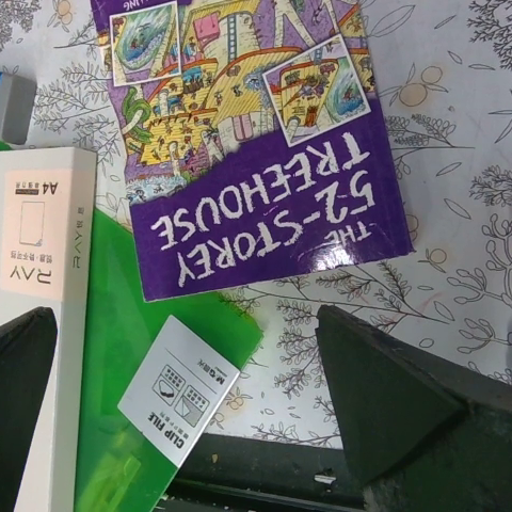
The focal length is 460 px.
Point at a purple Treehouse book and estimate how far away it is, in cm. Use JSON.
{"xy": [264, 192], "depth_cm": 22.2}
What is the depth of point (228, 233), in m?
0.23
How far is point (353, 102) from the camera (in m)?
0.20
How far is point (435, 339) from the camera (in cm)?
21.6
